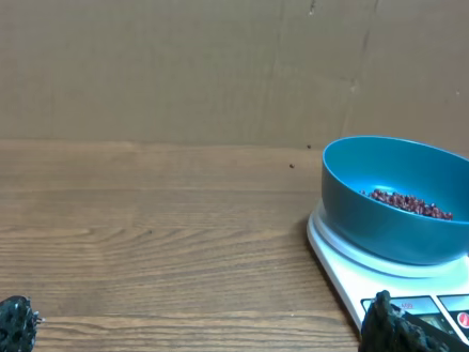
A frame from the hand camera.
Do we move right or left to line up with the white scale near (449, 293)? right
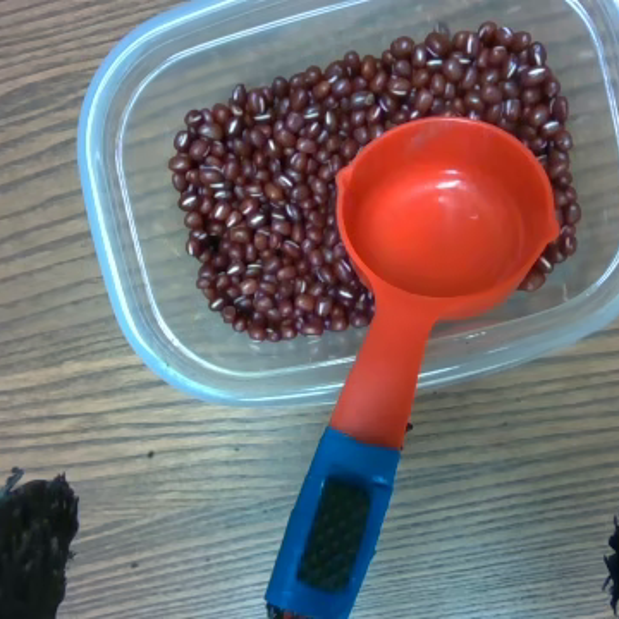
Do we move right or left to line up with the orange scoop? right
